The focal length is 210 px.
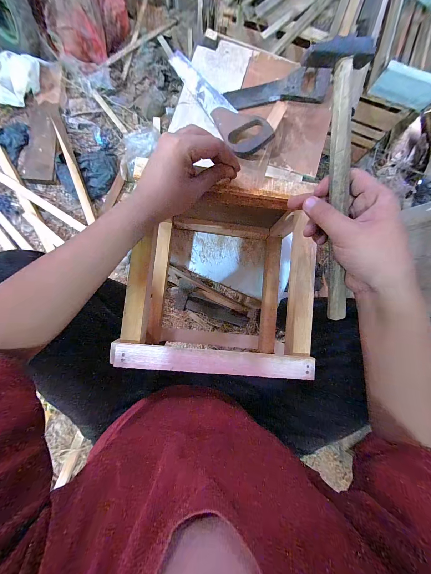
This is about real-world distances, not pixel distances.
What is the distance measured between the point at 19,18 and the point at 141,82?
1.569 feet

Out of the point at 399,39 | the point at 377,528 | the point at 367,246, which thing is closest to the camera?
the point at 367,246

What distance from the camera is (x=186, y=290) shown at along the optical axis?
2.564ft

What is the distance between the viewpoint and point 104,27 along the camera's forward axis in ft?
2.987

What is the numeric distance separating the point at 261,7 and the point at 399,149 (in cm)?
88.7

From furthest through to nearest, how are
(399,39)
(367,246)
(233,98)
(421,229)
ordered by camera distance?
(399,39), (421,229), (233,98), (367,246)

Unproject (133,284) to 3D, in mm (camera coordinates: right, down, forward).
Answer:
(-114, -4, 295)

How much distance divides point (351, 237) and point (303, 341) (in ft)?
0.540

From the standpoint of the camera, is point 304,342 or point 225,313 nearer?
point 304,342

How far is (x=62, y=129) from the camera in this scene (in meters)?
0.866

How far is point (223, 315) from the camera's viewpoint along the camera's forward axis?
2.615 ft

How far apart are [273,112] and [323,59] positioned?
402 millimetres

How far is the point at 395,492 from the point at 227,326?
584mm

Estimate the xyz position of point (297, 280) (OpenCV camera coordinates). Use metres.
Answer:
(0.126, -0.011, 0.325)

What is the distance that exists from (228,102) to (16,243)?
0.869 meters

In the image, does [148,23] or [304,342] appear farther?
[148,23]

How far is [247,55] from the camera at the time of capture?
567 mm

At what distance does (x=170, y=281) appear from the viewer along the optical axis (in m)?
0.783

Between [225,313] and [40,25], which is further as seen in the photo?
[40,25]

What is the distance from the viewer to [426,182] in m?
0.938

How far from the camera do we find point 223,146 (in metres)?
0.253

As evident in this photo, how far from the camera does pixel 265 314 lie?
463 millimetres

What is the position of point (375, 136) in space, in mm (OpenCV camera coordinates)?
(606, -572, 802)
